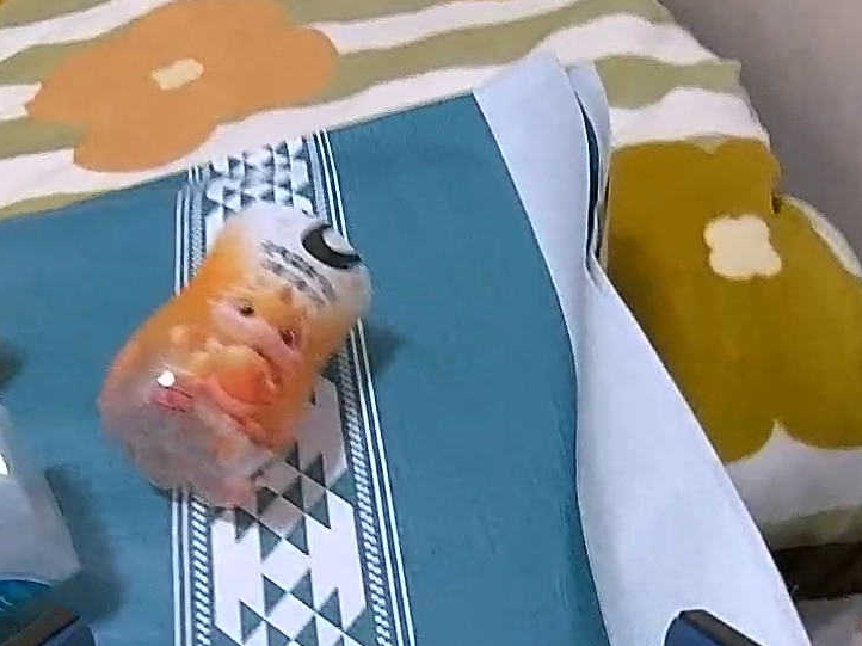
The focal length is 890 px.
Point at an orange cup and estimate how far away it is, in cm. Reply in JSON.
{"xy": [235, 369], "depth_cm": 24.9}
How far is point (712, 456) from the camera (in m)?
0.212
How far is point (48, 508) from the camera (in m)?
0.243
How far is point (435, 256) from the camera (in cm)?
34.5
